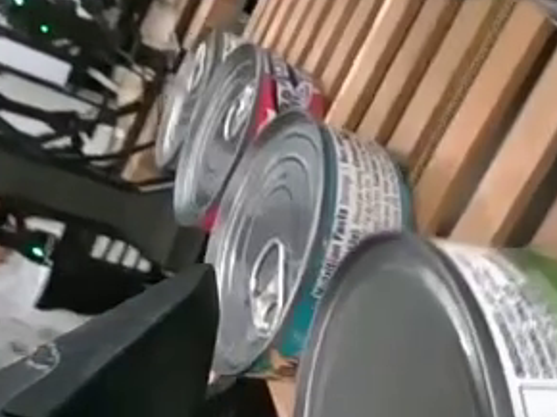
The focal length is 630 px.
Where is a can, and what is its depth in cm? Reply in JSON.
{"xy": [475, 369], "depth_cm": 8.6}
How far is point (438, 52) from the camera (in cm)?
20.9
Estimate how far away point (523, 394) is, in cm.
8.2
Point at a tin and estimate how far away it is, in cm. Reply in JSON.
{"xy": [256, 89], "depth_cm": 24.9}
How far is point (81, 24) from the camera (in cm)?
152.9
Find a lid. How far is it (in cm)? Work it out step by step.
Position in the image: (262, 245)
Edges: (217, 372), (305, 116)
Size in pixels = √((305 − 217)² + (372 − 116)²) = 271 px
Physical size ≈ 8.4 cm
Depth = focal length × physical size / size in pixels = 630 × 8.4 / 271 = 19.5 cm
